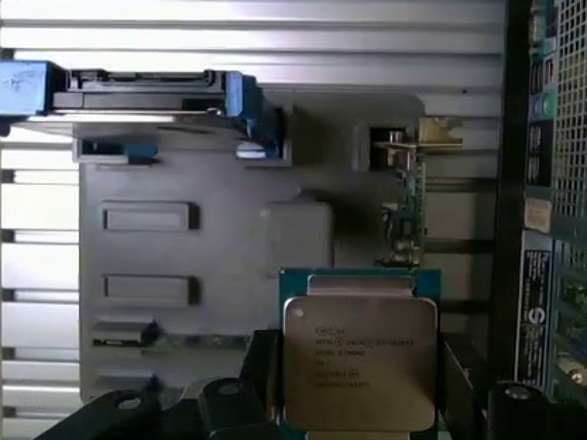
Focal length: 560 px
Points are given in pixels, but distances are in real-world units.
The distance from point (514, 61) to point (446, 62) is 1.6 inches.
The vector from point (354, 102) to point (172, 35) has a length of 4.8 inches.
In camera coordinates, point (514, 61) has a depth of 12.4 inches.
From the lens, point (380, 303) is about 5.4 inches away.
